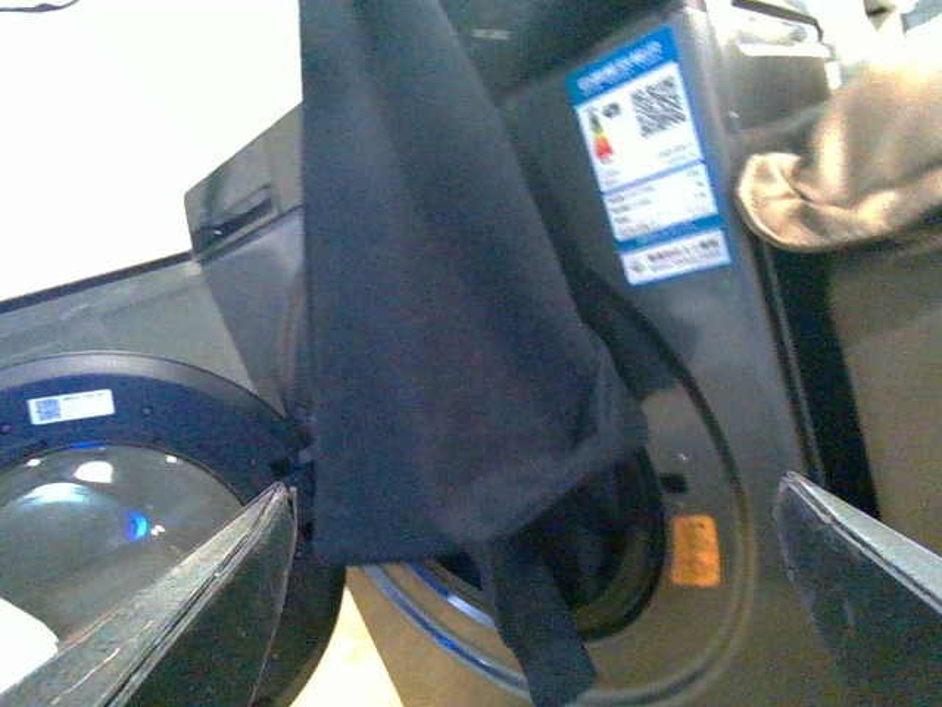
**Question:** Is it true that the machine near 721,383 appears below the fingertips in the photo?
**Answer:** nope

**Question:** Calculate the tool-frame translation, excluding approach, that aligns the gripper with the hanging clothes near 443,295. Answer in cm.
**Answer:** left 2.3 centimeters; down 5.0 centimeters

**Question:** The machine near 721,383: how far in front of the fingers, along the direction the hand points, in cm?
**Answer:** ~22.1 centimeters

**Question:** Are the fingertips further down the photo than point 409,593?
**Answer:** nope

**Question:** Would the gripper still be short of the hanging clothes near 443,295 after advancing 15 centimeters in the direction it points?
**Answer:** yep

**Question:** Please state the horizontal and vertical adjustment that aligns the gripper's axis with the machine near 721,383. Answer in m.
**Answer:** right 0.141 meters; down 0.117 meters

